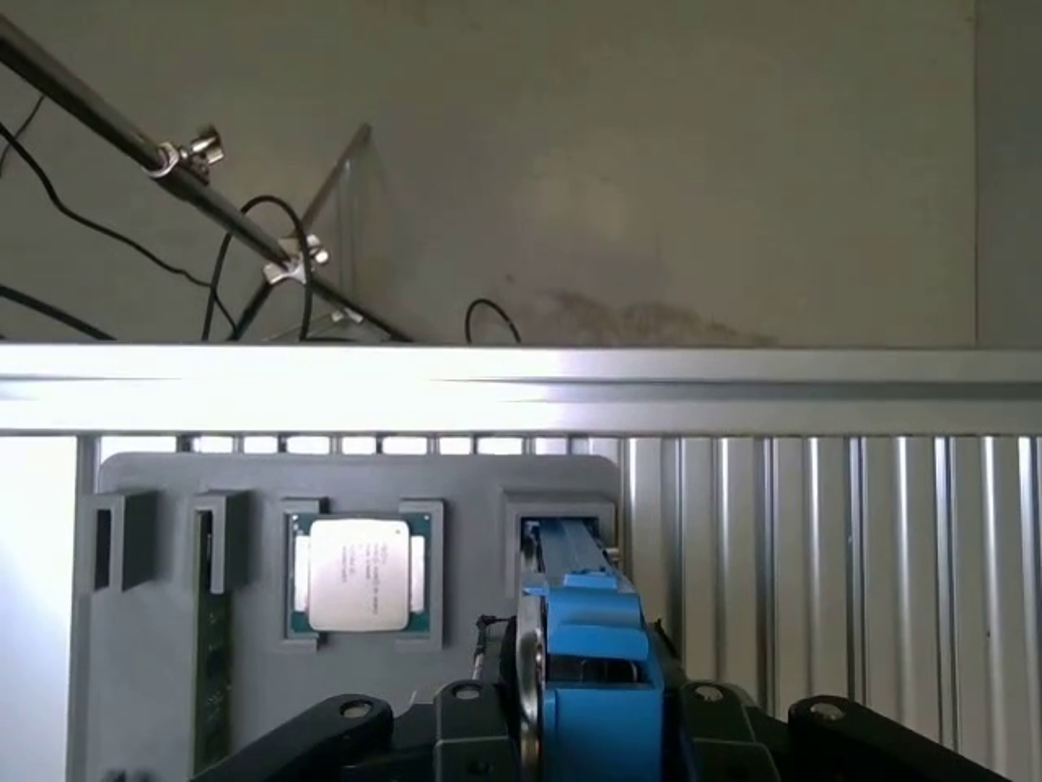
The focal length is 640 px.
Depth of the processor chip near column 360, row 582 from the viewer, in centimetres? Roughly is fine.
Maybe 24cm.
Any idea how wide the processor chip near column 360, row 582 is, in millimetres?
Around 38mm, I'd say.
